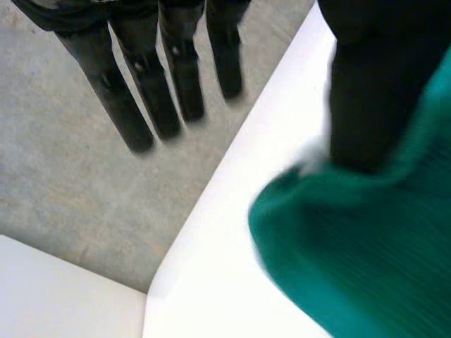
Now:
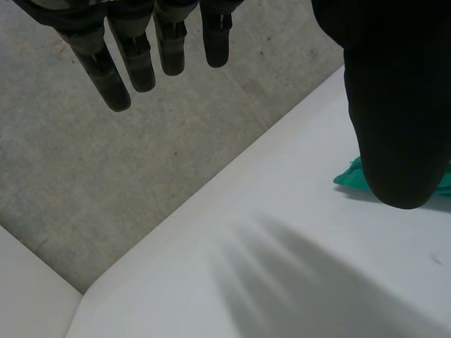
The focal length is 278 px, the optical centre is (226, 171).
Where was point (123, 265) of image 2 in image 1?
[178, 249]
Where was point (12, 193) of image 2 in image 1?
[29, 208]
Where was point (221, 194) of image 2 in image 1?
[265, 127]
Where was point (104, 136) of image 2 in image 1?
[104, 111]
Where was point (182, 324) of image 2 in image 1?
[293, 301]
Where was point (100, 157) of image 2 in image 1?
[108, 137]
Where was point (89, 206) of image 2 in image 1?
[118, 197]
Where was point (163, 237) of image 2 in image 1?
[212, 203]
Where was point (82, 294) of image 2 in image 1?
[145, 294]
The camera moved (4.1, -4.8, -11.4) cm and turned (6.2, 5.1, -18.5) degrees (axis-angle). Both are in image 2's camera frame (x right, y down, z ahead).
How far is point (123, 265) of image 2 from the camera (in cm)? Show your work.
Same point in image 1: (178, 249)
Lens distortion: small
Without the rotation = (178, 249) rotated by (-6.2, -5.1, 18.5) degrees = (122, 260)
Shift in y = 260 − 265 = -5 px, too small to triangulate
Estimated depth ≈ 56.8 cm
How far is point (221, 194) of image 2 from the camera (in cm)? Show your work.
Same point in image 1: (265, 127)
Lens distortion: small
Without the rotation = (265, 127) rotated by (-6.2, -5.1, 18.5) degrees = (247, 168)
Shift in x = 247 − 221 = 26 px
Pixels from centre = 247 − 226 = 21 px
Depth = (focal length × move right − pixels from centre × move ahead) / shift = (278 × 4.1 − 21 × (-11.4)) / 26 = (1139.8 − (-239.4)) / 26 = 1379.2 / 26 = 53.0 cm
